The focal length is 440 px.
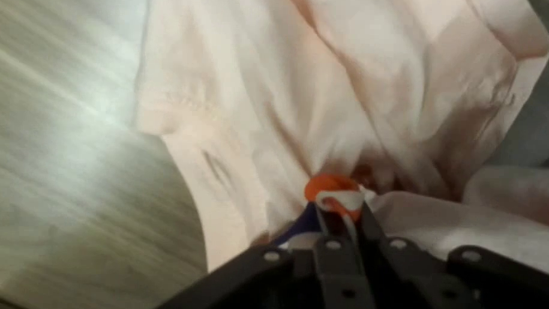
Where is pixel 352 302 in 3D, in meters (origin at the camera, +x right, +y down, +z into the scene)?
(0.017, 0.032, 0.095)

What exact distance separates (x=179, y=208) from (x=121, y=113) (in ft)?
0.198

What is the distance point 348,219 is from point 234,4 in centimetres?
9.4

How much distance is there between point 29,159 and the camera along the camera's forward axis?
0.239 metres

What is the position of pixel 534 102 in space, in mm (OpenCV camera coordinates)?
(121, -24, 209)

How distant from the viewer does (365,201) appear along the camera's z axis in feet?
0.536

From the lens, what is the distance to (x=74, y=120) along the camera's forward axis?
8.98 inches

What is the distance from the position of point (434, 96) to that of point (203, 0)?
0.331 feet

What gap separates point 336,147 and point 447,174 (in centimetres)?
5.4

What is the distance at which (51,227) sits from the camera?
10.02 inches

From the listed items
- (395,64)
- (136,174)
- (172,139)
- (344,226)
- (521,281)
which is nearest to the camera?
(521,281)

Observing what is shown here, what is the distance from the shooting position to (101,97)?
223mm

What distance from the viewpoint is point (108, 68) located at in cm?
21.7

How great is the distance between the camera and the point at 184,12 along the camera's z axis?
0.583 ft

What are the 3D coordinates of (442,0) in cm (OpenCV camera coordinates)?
(6.6, -6.0, 17.7)

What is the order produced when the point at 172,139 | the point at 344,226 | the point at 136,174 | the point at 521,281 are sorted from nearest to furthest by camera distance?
the point at 521,281 → the point at 344,226 → the point at 172,139 → the point at 136,174

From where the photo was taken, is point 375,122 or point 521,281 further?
point 375,122

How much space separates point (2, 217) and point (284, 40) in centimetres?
20.0

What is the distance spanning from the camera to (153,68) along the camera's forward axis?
184 mm

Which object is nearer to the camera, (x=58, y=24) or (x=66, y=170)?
(x=58, y=24)

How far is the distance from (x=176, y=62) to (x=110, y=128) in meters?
0.068

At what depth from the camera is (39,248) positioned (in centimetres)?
26.1

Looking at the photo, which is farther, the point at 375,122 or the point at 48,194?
the point at 48,194
